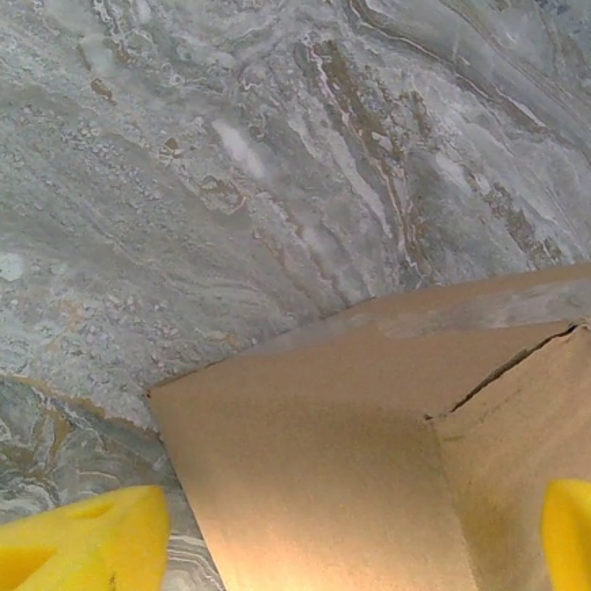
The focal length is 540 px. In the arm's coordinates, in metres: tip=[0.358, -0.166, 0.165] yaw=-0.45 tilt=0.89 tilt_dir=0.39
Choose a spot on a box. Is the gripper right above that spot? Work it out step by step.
Box: pixel (368, 459)
Where the gripper would land: (109, 451)
Gap right in the picture ≈ 0.010 m
Gap up in the picture ≈ 0.008 m
Picture right, in the arm's axes = (cos(yaw), sin(yaw)) = (cos(-0.45), sin(-0.45)) = (0.900, -0.435)
Picture up, in the arm's axes = (-sin(yaw), cos(yaw)) = (0.435, 0.900)
Move = gap right × picture right + gap up × picture up = 0.010 × (0.900, -0.435) + 0.008 × (0.435, 0.900) = (0.012, 0.003) m
New position = tip + move = (0.358, -0.166) + (0.012, 0.003) = (0.370, -0.163) m
Distance to move = √(0.012² + 0.003²) = 0.012 m
Lined up (within 0.02 m)? 0.012 < 0.02, so yes
